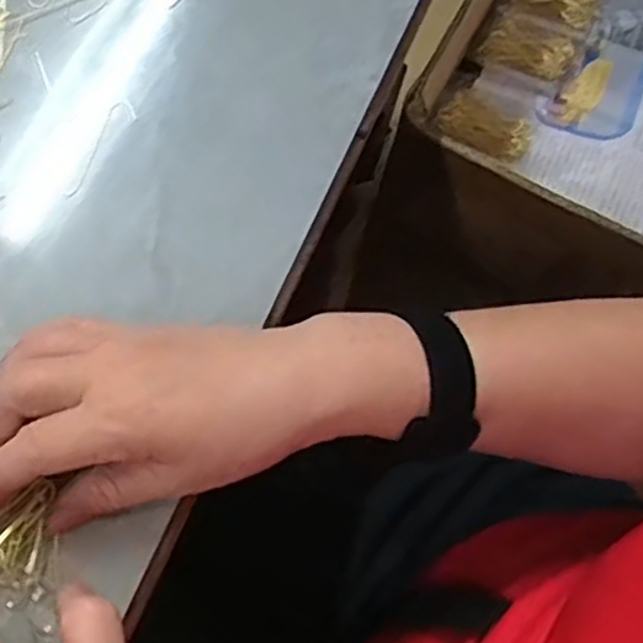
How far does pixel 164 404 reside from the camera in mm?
292

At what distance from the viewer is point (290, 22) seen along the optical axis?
436 mm

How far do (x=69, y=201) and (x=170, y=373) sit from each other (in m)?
0.128

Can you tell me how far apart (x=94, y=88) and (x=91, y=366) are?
0.175 metres

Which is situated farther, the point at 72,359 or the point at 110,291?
the point at 110,291

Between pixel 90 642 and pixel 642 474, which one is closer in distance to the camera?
pixel 90 642

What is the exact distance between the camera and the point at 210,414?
0.300 meters

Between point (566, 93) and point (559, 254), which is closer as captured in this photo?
point (559, 254)

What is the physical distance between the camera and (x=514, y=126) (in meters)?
0.653

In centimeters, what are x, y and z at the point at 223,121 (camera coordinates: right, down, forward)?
(-5.3, -10.7, 40.8)

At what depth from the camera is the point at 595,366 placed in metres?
0.346

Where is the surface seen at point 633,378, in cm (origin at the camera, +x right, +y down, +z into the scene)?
(13.3, 2.4, 34.7)

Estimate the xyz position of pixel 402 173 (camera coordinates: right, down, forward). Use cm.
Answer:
(6.9, -13.0, 68.1)

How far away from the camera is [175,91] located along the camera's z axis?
40.4 cm

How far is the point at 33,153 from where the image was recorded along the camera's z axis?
387 mm

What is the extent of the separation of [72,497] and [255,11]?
281mm

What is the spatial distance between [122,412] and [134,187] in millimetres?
139

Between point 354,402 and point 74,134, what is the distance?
20.6cm

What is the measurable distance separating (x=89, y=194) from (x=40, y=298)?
59 millimetres

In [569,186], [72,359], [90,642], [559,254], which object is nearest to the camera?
[90,642]

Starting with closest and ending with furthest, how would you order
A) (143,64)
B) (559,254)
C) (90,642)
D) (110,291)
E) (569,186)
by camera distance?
(90,642) < (110,291) < (143,64) < (559,254) < (569,186)

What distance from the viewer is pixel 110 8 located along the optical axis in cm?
42.3

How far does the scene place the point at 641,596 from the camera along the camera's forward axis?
26.5cm
